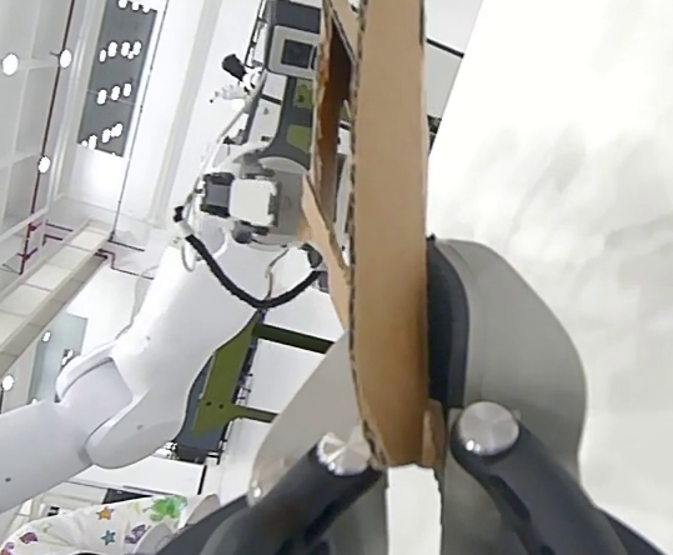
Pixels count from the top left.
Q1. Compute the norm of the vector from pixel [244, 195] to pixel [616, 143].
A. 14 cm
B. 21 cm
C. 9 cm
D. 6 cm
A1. B. 21 cm

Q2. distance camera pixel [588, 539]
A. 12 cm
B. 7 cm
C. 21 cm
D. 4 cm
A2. B. 7 cm

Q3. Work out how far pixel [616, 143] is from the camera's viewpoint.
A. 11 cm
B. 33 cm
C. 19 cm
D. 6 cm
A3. B. 33 cm

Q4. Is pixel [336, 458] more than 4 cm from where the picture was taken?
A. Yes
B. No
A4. A. Yes

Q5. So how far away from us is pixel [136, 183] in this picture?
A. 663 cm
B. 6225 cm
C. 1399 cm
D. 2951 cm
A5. A. 663 cm

